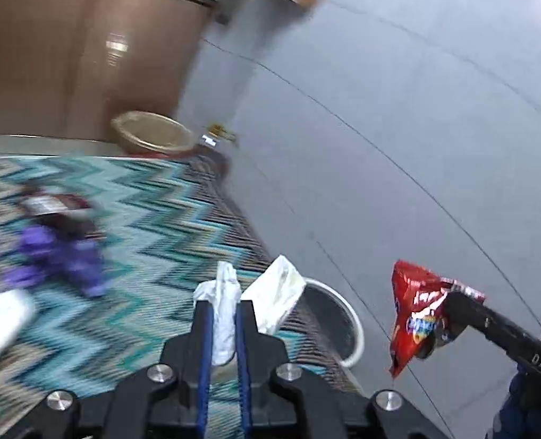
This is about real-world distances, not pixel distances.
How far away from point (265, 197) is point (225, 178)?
246 millimetres

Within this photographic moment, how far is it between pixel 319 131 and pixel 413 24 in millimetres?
397

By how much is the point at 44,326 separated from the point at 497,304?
71.0 centimetres

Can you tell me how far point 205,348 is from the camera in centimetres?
8.6

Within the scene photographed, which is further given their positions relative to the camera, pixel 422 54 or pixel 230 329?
pixel 422 54

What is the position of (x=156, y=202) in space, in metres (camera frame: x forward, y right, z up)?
(0.408, -0.148, 0.023)

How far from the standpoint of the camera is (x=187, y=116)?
1.184 meters

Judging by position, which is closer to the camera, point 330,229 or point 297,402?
point 297,402

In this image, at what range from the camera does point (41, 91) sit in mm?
871

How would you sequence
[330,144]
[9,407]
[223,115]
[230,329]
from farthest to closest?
[223,115]
[330,144]
[9,407]
[230,329]

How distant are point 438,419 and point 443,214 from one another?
461 millimetres

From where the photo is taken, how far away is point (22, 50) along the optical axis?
2.417ft

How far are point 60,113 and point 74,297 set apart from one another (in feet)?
3.428

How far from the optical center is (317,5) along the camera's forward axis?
2.793 feet

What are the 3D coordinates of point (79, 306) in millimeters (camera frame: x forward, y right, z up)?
(244, -165, -78)

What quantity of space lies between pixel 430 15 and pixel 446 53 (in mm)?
110

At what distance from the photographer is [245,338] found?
9.6 centimetres

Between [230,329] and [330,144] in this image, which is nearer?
[230,329]

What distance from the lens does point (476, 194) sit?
0.558 m

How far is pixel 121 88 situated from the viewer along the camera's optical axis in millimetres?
1054

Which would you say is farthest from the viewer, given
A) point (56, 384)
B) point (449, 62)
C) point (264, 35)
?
point (264, 35)

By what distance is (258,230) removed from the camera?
1.067m

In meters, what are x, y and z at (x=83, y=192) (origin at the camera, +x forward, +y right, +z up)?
(0.351, -0.227, 0.034)
